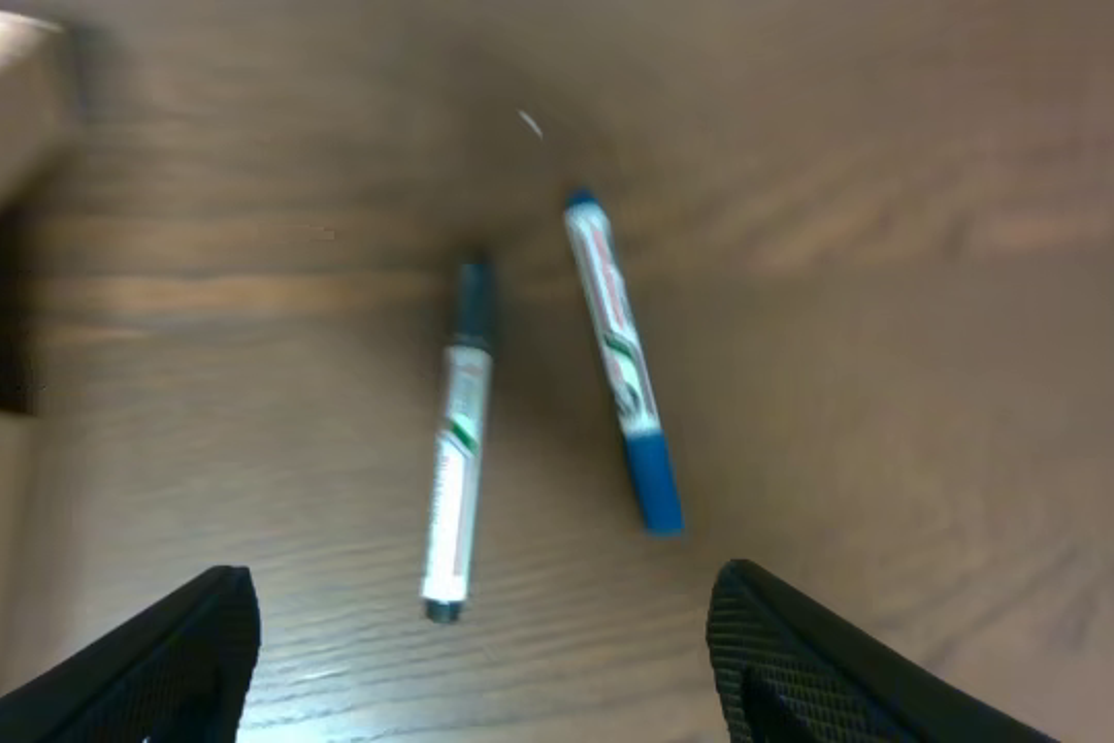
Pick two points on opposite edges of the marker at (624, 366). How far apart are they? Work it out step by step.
True span ≈ 14.3 cm
Endpoints: (579, 190), (666, 532)
Span in the image = √((666 − 579)² + (532 − 190)²) = 353 px
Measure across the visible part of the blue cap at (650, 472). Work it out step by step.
True span ≈ 3.9 cm
Endpoints: (642, 437), (666, 535)
Span in the image = √((666 − 642)² + (535 − 437)²) = 101 px
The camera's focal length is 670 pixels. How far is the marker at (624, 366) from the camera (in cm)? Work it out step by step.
Depth = focal length × true span / span in the image = 670 × 14.3 / 353 = 27.1 cm
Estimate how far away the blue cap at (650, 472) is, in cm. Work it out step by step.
Depth = focal length × true span / span in the image = 670 × 3.9 / 101 = 25.9 cm
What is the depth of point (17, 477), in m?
0.238
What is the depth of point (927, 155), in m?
0.320
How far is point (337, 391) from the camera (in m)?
0.259
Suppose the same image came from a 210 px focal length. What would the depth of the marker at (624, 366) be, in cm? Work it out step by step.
Depth = focal length × true span / span in the image = 210 × 14.3 / 353 = 8.5 cm
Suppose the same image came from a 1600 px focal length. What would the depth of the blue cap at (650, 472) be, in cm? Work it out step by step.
Depth = focal length × true span / span in the image = 1600 × 3.9 / 101 = 61.8 cm
